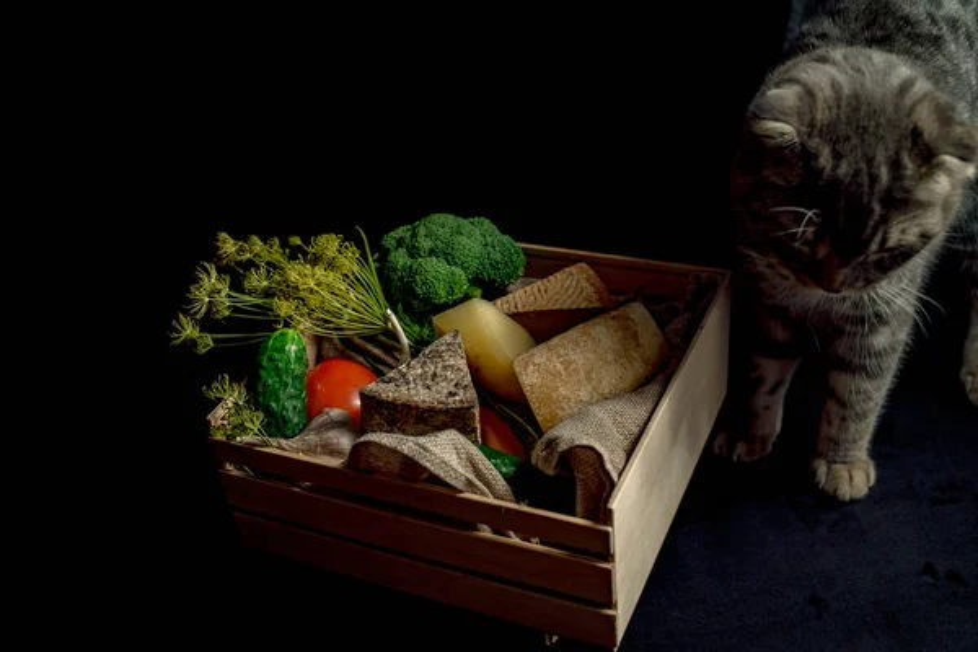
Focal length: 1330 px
| sensor-to-triangular cheese wedge at (424,395) distance | 94 cm. |
| Euclidean the wooden plank at (426,497)–the triangular cheese wedge at (424,395) | 8 cm. |
| lens-to-yellow cheese at (590,362) distance | 99 cm. |
| the wooden crate camera depth | 92 cm. |
| the wooden plank at (426,497) camera range | 90 cm. |
| the broccoli floret at (449,261) camera depth | 107 cm. |
| pixel (532,209) camera depth | 131 cm. |
